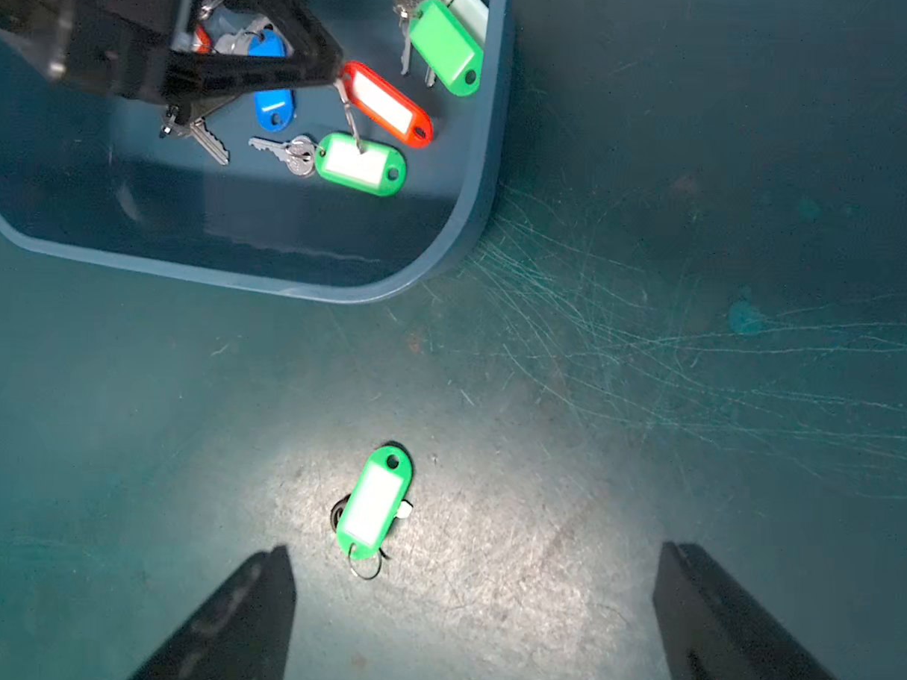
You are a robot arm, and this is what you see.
If the items were listed from top to bottom as they appear in the image, would the green tag near 387,475 come before the red-tagged key near 377,95? Format: JSON

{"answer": "no"}

Scrolling through this picture from its lower end, which of the green tag near 387,475 or the green-tagged key near 367,170 do you come across first? Format: JSON

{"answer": "the green tag"}

